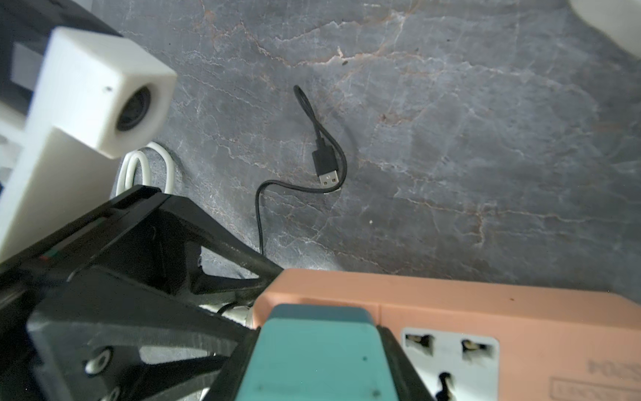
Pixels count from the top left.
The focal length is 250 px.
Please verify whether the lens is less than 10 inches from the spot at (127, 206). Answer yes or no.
yes
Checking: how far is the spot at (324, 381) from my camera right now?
Its depth is about 2.5 inches.
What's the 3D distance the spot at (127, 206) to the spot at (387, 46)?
I'd say 6.8 inches.
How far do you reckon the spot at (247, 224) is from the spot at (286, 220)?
Approximately 1.6 inches.
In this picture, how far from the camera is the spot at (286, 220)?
Estimated at 7.5 inches.
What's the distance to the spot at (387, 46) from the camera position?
The spot at (387, 46) sits about 5.9 inches away.
